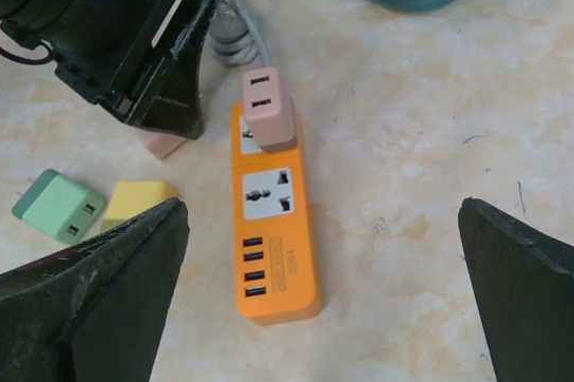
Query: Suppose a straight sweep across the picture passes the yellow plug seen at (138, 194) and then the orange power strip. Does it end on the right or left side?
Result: right
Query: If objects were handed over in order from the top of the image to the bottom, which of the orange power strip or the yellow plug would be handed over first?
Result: the yellow plug
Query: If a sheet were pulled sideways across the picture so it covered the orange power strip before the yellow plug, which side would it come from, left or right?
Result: right
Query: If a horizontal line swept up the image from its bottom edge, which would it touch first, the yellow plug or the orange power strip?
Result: the orange power strip
